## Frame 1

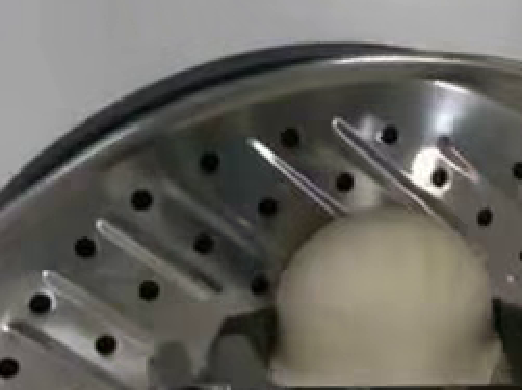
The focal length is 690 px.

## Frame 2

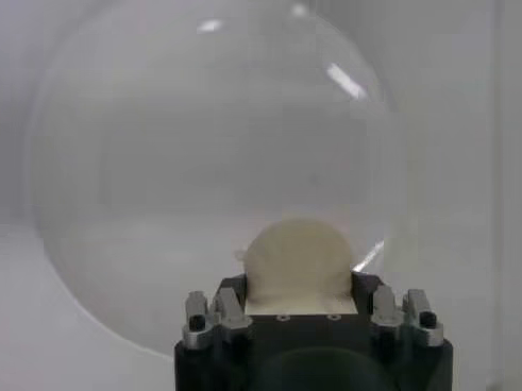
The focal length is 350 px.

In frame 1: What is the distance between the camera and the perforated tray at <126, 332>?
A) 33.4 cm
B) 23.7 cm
B
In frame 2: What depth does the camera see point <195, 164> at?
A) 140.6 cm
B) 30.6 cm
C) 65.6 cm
B
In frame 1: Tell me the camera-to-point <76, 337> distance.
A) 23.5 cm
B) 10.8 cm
A
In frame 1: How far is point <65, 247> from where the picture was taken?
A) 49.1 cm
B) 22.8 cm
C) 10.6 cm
B
